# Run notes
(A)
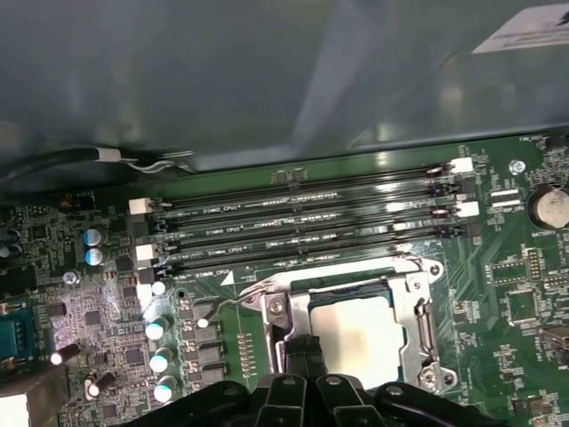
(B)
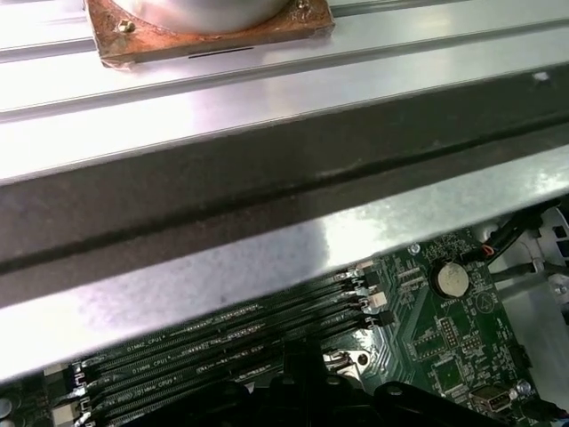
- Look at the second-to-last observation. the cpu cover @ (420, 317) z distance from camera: 172mm
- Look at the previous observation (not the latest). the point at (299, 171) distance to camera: 173mm
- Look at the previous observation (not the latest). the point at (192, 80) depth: 80mm
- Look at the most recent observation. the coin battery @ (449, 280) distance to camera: 201mm
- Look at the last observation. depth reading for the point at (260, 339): 178mm
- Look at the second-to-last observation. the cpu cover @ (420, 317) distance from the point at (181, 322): 116mm
